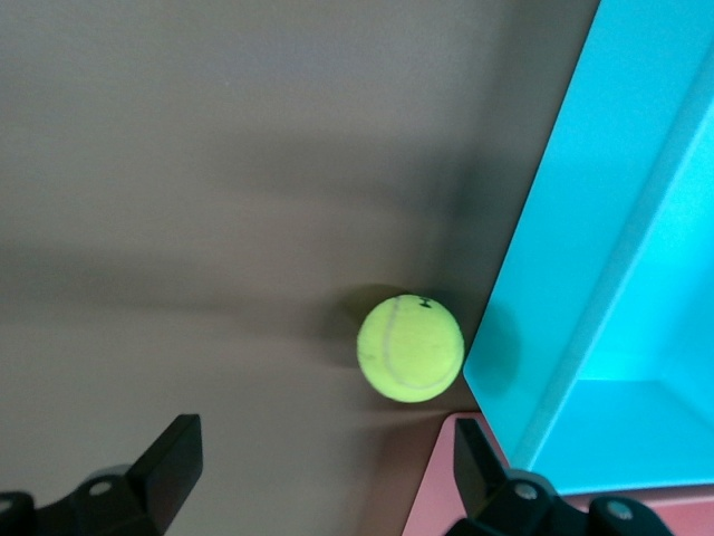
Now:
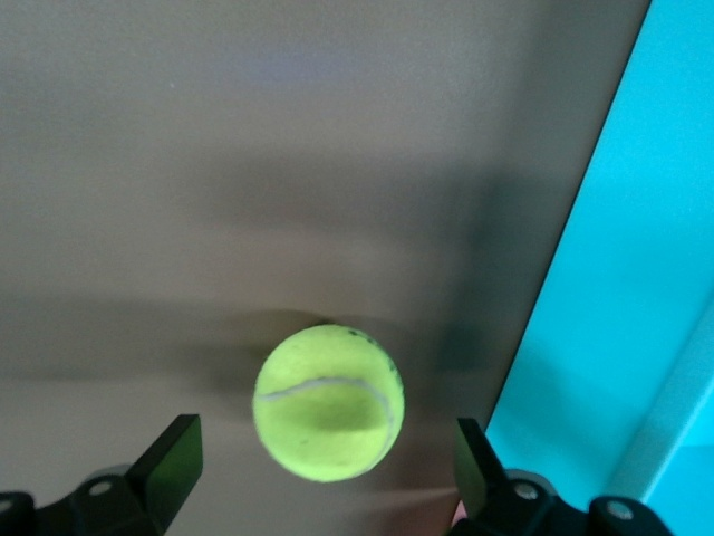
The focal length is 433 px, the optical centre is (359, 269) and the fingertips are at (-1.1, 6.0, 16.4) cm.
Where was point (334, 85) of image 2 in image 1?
[344, 81]
